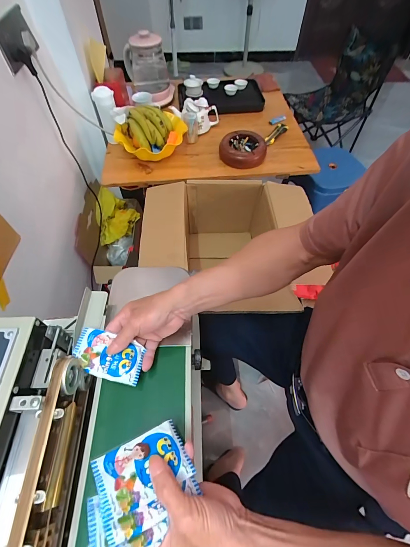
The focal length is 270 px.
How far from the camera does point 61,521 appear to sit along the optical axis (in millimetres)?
349

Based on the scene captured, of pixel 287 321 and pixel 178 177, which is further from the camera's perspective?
pixel 178 177

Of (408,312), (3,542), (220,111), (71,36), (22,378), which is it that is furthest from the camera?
(220,111)

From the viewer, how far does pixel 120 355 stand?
41.8 cm

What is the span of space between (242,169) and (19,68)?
668mm

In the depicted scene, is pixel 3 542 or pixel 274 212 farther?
pixel 274 212

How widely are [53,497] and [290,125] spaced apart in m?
1.296

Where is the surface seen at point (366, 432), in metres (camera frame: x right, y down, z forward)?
(0.172, 0.169, 0.287)

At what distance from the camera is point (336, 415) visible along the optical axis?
35.1cm

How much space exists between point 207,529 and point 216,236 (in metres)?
0.884

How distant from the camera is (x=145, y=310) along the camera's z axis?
15.81 inches

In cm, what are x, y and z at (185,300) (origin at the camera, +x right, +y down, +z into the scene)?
(-3.1, 4.1, 41.5)

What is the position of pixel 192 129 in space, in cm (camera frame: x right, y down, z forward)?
(-4.8, -54.7, 102.9)

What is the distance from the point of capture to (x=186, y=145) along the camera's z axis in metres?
1.032

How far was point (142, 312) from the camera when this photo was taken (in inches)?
15.83

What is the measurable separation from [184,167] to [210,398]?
851 mm

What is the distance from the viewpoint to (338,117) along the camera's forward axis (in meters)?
1.757

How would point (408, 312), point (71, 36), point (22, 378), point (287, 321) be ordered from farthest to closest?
point (71, 36) → point (287, 321) → point (22, 378) → point (408, 312)

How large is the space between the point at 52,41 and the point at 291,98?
1.409m

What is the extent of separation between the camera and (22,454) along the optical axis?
315 millimetres

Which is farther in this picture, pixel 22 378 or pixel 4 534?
pixel 22 378

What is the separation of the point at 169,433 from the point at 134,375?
10.5 centimetres

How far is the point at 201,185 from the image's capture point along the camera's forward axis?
89.6 centimetres
